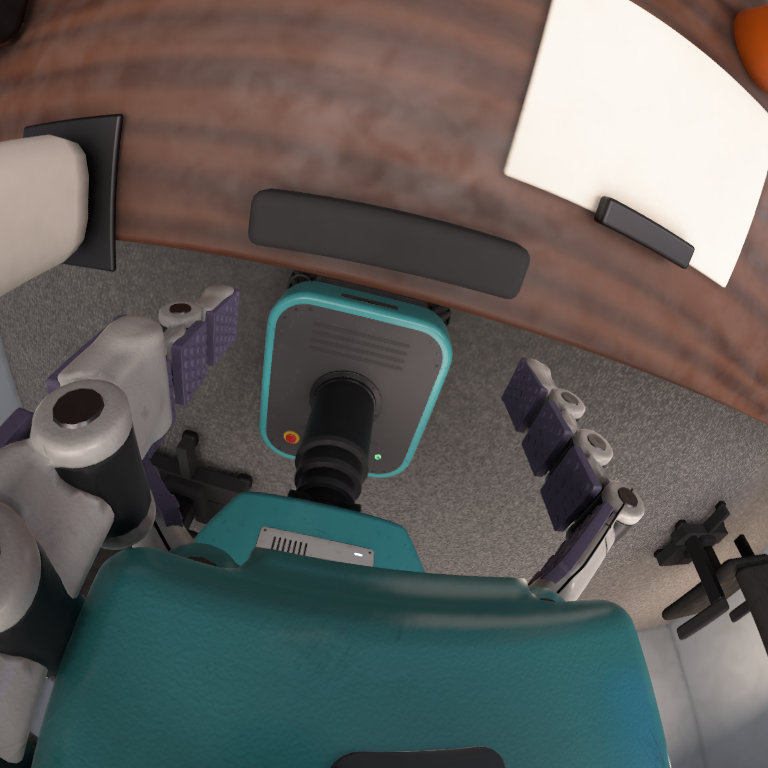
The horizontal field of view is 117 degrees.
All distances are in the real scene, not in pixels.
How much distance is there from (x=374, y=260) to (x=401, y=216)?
3.9cm

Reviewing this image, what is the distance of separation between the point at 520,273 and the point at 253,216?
0.207m

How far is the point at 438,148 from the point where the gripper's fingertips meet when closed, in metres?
0.197

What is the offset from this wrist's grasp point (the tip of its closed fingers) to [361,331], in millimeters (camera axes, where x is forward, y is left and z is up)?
(741, 52, 110)

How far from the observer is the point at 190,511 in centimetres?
138.0

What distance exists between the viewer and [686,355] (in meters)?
0.330

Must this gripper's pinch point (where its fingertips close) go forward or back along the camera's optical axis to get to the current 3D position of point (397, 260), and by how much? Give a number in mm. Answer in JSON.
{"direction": "forward", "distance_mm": 118}

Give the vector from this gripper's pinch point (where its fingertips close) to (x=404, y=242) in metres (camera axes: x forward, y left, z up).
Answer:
(0.110, -0.016, 0.087)

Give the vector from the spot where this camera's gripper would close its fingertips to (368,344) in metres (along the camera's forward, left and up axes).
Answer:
(0.758, 0.036, 0.080)

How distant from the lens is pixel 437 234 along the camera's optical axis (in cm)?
25.5

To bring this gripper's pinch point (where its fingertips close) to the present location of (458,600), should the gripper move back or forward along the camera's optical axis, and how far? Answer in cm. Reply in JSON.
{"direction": "back", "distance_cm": 10.3}

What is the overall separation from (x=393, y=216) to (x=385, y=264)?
3.7cm

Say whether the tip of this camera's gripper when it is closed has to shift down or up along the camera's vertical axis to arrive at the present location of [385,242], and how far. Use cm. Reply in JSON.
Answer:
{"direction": "up", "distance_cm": 8.7}

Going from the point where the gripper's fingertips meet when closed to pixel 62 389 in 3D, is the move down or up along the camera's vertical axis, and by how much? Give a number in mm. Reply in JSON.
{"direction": "down", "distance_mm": 16}

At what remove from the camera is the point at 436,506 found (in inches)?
63.11

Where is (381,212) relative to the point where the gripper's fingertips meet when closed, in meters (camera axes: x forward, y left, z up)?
(0.102, 0.000, 0.108)

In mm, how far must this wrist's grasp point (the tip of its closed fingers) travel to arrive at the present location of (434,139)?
200

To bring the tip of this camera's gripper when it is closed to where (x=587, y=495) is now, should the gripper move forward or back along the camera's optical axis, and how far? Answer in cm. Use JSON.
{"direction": "back", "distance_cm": 5.5}

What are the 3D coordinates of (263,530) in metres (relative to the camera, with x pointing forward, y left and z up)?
(0.520, 0.182, -0.222)

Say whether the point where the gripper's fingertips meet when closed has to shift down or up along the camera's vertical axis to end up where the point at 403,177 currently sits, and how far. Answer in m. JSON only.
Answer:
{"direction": "up", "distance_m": 0.145}
